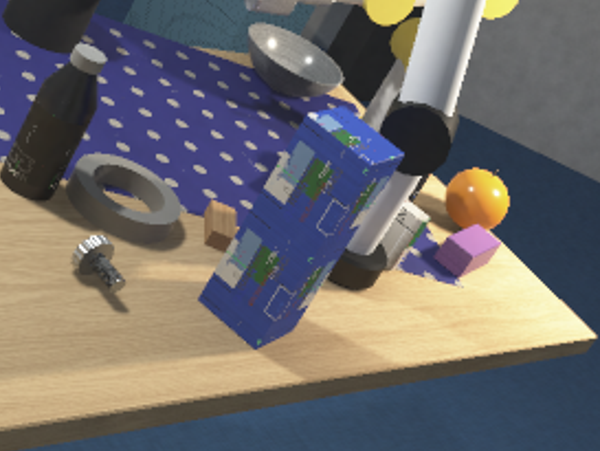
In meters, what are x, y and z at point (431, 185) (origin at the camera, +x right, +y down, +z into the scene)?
(0.177, -0.053, 1.769)

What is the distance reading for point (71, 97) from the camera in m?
1.20

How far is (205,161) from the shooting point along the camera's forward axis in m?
1.49

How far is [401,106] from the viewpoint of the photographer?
4.357 ft

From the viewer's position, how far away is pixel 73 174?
128.3 cm

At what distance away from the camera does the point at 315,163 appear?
45.60 inches

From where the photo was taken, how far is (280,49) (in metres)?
1.83

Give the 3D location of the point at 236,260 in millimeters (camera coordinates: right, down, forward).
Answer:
(-58, 32, 1217)

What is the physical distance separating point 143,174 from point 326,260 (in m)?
0.23

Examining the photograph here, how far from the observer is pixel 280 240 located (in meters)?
1.19

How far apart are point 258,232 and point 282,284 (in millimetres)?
53

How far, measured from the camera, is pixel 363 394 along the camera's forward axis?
2.94 m

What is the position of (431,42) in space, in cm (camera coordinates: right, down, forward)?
(13.0, -18.0, 130.4)

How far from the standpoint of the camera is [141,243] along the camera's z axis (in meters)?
1.28
